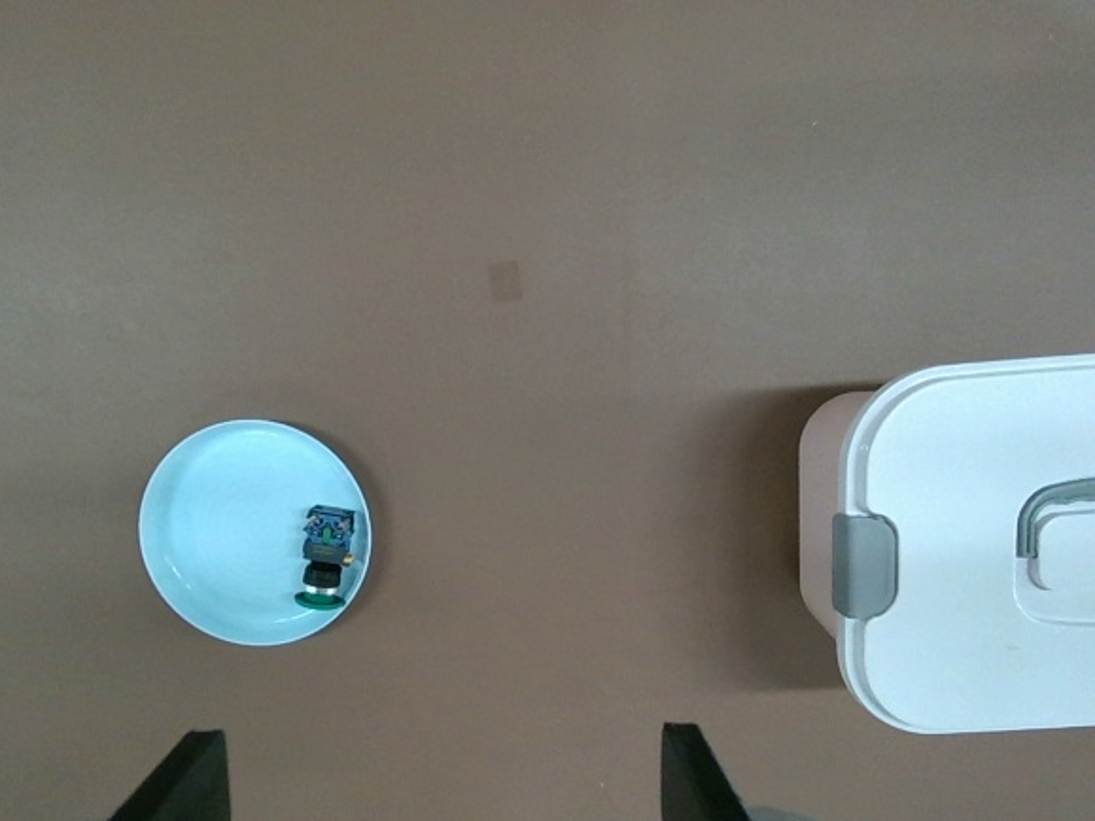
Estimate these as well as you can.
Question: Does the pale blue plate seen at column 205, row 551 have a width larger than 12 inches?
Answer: No

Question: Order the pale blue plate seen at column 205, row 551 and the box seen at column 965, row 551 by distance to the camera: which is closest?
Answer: box

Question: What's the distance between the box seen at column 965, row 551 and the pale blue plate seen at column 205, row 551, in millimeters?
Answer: 549

